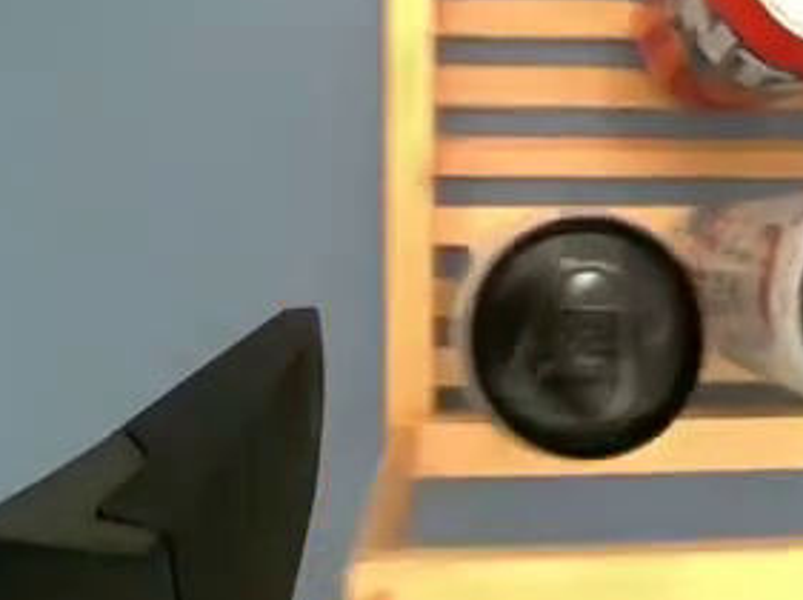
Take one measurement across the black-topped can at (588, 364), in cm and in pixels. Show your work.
Actual size ≈ 5.6 cm
Edge pixels: (547, 221), (614, 455)
Size in pixels = √((614 - 547)² + (455 - 221)²) = 243 px
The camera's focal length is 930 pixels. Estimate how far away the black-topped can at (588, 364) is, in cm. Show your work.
Distance from the camera = focal length × actual size / size in pixels = 930 × 5.6 / 243 = 21.4 cm
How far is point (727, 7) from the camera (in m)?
0.262
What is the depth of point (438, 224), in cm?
36.2
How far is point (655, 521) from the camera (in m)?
0.364
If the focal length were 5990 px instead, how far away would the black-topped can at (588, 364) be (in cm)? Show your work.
Distance from the camera = focal length × actual size / size in pixels = 5990 × 5.6 / 243 = 138.0 cm
